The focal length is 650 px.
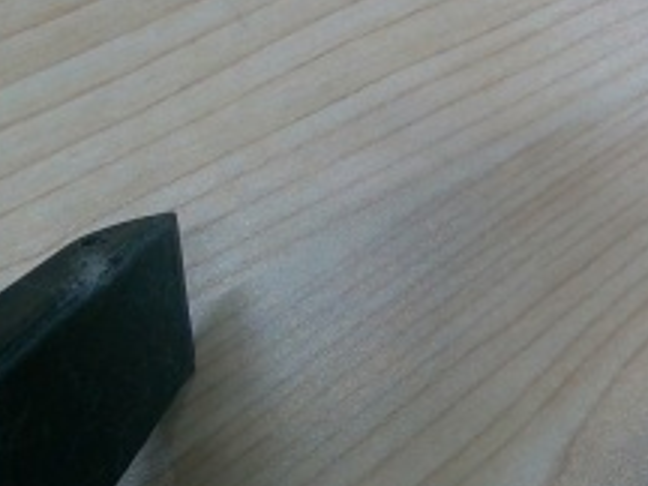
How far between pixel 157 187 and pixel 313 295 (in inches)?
1.36

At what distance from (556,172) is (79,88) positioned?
0.09 meters

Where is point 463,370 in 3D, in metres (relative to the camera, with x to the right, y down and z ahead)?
(0.022, 0.020, 0.099)

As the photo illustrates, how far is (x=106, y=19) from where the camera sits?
136 millimetres

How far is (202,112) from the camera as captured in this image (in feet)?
0.41

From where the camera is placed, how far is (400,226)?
0.11 meters

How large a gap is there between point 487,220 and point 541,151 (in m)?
0.02

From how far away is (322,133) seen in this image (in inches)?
4.67

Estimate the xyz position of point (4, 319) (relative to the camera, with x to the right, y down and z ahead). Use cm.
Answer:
(-2.9, 0.7, 6.8)

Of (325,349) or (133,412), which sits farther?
(325,349)

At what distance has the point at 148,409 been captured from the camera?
3.26 inches

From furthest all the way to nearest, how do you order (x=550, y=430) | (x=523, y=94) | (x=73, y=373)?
(x=523, y=94) → (x=550, y=430) → (x=73, y=373)

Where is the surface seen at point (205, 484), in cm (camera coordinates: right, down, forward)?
(-1.6, 3.5, 10.0)

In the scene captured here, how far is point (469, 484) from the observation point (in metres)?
0.09

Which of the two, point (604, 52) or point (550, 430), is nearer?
point (550, 430)

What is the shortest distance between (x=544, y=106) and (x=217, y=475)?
0.08 metres

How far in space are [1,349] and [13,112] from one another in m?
0.08

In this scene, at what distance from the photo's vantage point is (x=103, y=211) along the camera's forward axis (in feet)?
0.39

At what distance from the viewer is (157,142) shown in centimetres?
12.3

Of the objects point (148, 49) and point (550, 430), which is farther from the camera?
point (148, 49)

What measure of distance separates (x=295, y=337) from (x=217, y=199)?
0.03 m

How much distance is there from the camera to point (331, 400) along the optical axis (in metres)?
0.10

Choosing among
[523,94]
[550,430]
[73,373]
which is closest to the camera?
[73,373]
